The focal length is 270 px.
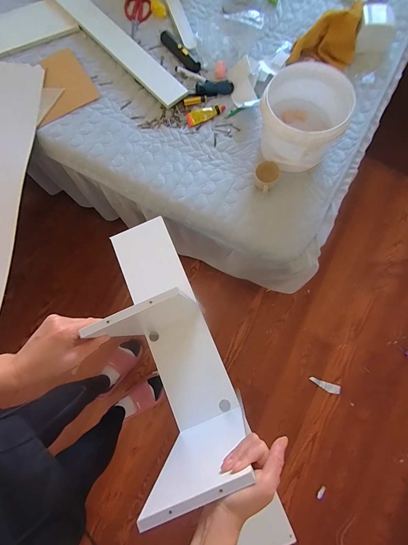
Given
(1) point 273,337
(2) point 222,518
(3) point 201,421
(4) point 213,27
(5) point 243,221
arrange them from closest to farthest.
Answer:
1. (2) point 222,518
2. (3) point 201,421
3. (5) point 243,221
4. (4) point 213,27
5. (1) point 273,337

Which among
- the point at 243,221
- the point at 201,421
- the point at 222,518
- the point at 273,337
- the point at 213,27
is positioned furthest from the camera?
the point at 273,337

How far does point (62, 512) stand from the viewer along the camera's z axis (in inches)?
17.91

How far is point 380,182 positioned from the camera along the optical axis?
1.211 meters

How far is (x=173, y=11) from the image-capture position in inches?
32.21

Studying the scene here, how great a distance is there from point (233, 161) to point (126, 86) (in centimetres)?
38.6

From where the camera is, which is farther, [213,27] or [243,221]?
[213,27]

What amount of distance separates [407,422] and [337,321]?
0.438 metres

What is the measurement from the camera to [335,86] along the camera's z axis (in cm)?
64.5

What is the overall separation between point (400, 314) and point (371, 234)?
0.349 m

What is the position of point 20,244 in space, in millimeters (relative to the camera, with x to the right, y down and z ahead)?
(-714, -111, 1066)

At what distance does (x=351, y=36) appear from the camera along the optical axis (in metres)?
0.747

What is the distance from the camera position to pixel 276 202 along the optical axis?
0.707 metres

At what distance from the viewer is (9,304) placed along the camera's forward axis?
1.054 meters

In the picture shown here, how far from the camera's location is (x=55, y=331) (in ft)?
1.165

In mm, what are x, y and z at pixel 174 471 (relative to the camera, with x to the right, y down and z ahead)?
(-60, 403, 554)

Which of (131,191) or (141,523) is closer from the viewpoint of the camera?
(141,523)

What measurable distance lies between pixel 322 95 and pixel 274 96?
0.374 ft

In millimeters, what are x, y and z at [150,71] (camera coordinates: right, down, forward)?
(-157, -588, 802)

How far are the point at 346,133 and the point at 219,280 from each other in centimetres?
63.4

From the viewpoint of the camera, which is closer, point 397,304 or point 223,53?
point 223,53

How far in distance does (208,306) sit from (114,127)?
2.279 ft

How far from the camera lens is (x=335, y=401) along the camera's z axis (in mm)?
1033
